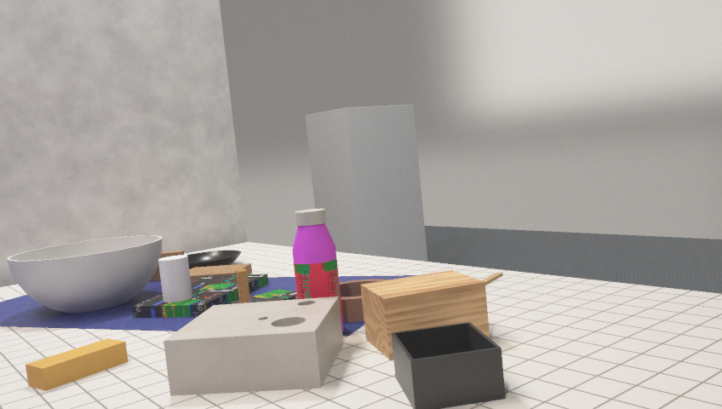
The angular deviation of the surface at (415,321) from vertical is 0°.
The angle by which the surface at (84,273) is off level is 72°.
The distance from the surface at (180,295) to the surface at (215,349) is 315 millimeters.
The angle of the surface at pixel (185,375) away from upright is 0°.
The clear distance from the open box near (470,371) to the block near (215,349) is 56 millimeters.
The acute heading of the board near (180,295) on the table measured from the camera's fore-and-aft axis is 18°.
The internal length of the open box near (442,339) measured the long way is 66 millimeters.
